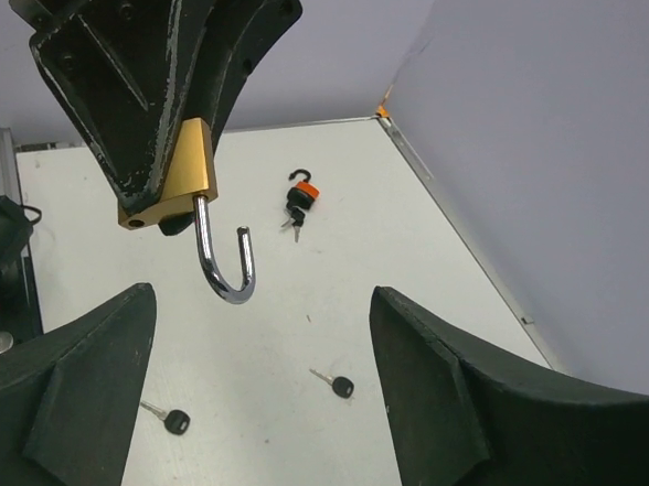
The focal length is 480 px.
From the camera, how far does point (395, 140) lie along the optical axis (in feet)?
3.402

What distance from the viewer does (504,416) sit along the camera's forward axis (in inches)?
2.70

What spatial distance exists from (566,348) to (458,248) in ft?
0.761

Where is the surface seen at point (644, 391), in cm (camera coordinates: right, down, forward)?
(44.5, 20.9, 72.3)

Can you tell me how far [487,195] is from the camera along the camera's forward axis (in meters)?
0.890

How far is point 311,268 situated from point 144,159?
606 mm

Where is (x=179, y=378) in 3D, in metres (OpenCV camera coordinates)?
(-0.182, 0.170, 0.586)

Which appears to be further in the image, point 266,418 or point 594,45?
point 594,45

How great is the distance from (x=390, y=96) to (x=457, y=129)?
206 mm

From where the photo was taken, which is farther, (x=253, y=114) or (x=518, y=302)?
(x=253, y=114)

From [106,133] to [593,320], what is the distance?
0.787 meters

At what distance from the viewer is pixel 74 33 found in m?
0.167

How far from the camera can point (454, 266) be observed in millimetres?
864

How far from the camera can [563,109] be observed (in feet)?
2.435

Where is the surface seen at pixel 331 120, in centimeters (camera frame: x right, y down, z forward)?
(1.3, -25.4, 100.0)

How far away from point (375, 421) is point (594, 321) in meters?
0.377

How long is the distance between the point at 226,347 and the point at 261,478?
166mm

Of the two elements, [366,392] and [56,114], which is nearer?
[366,392]

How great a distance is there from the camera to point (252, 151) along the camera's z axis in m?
0.867

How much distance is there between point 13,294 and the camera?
0.556 m

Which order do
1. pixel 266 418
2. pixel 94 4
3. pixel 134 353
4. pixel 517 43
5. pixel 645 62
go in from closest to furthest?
pixel 134 353 < pixel 94 4 < pixel 266 418 < pixel 645 62 < pixel 517 43

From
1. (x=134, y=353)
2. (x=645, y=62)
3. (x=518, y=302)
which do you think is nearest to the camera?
(x=134, y=353)

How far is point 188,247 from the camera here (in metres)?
0.703
